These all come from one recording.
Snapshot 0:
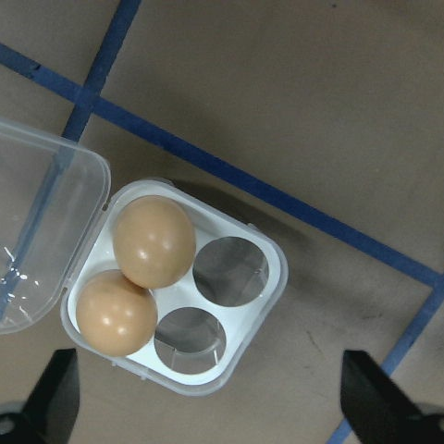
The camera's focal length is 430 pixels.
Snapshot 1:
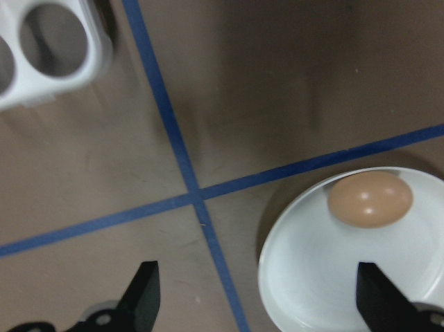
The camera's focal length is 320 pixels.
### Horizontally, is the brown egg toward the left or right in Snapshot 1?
right

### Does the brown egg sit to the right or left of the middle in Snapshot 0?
left

